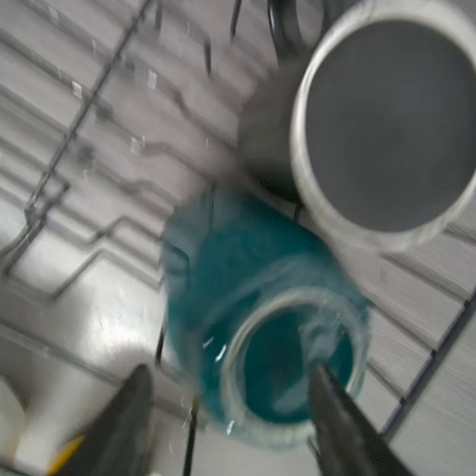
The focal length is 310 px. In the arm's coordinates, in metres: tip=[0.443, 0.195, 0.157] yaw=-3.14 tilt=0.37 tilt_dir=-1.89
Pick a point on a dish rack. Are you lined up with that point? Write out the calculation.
Dish rack: pixel (41, 133)
Going straight down, the gripper lands at: (215, 251)
Offset right in the image ≈ -0.112 m
Offset up in the image ≈ 0.077 m
Image right, in the arm's axes = (cos(yaw), sin(yaw)) = (cos(-3.14), sin(-3.14)) = (-1.000, -0.002)
Image up, in the arm's axes = (-sin(yaw), cos(yaw)) = (0.002, -1.000)
Move = offset right · image right + offset up · image up = -0.112 · (-1.000, -0.002) + 0.077 · (0.002, -1.000) = (0.112, -0.077) m
New position = tip + move = (0.443, 0.195) + (0.112, -0.077) = (0.555, 0.118) m
Distance to move = √(0.112² + (-0.077)²) = 0.136 m
Lined up (within 0.02 m)? 0.136 ≥ 0.02, so no
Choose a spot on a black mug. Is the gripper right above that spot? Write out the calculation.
Black mug: pixel (365, 126)
Going straight down, the gripper lands at: (215, 251)
Offset right in the image ≈ 0.046 m
Offset up in the image ≈ 0.074 m
Image right, in the arm's axes = (cos(yaw), sin(yaw)) = (cos(-3.14), sin(-3.14)) = (-1.000, -0.002)
Image up, in the arm's axes = (-sin(yaw), cos(yaw)) = (0.002, -1.000)
Move = offset right · image right + offset up · image up = 0.046 · (-1.000, -0.002) + 0.074 · (0.002, -1.000) = (-0.046, -0.074) m
New position = tip + move = (0.443, 0.195) + (-0.046, -0.074) = (0.397, 0.121) m
Distance to move = √((-0.046)² + (-0.074)²) = 0.087 m
Lined up (within 0.02 m)? 0.087 ≥ 0.02, so no
